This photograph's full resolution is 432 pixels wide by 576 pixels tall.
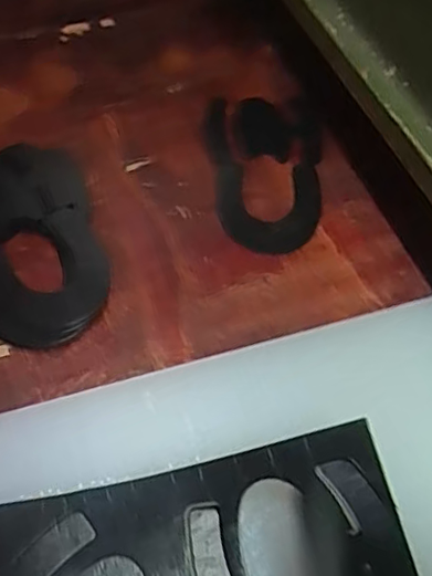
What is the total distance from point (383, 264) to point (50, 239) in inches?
10.65

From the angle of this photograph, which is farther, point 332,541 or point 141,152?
point 141,152

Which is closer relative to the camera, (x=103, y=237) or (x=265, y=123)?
(x=103, y=237)

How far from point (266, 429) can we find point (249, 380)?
0.114 ft

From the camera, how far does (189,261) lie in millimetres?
513

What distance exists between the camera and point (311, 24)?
1.878ft

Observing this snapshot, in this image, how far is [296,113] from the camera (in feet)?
1.967

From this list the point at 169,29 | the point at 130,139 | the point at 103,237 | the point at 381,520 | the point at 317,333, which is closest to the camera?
the point at 381,520

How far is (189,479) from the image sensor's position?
0.378 m

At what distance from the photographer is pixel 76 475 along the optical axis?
38.3cm

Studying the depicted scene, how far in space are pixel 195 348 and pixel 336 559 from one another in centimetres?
17.5

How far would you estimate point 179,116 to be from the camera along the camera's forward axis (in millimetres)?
599

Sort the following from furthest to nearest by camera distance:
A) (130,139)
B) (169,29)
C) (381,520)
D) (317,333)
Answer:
(169,29) → (130,139) → (317,333) → (381,520)

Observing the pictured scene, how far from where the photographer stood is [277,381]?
424mm

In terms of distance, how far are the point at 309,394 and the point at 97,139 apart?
12.15 inches

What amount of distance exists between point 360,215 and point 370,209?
11 mm

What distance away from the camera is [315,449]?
14.62 inches

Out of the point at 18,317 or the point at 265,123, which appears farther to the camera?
the point at 265,123

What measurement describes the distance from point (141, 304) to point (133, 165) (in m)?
0.149

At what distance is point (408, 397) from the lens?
41.0 centimetres

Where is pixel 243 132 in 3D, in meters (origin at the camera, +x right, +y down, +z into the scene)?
(0.026, -0.146, 0.593)

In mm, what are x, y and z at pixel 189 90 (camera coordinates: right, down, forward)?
(-26, -193, 613)

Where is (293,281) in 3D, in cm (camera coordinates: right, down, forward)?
(6.1, -0.6, 50.9)
